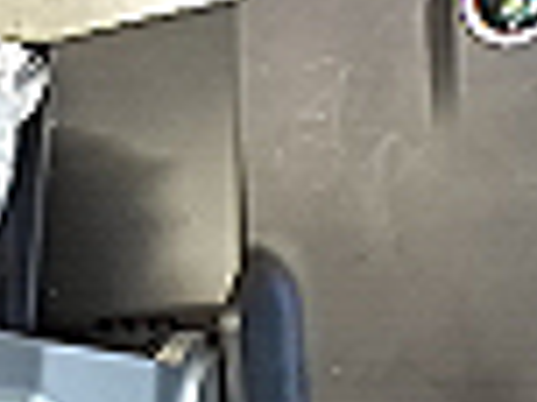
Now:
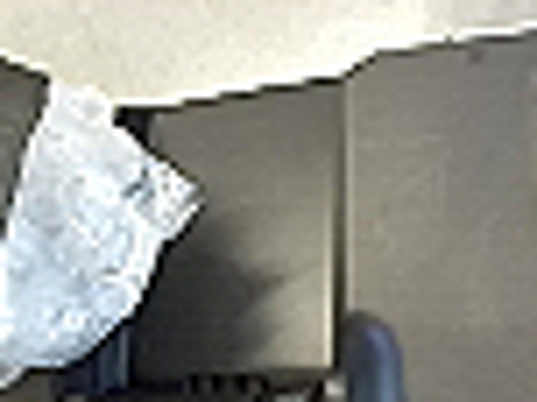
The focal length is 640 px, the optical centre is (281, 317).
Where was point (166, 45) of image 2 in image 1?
out of view
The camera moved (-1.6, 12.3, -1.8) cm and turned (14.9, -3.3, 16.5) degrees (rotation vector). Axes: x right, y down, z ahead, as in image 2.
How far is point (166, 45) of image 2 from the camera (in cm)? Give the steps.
Same point in image 1: out of view, so can't triangulate
Depth ≈ 81.9 cm
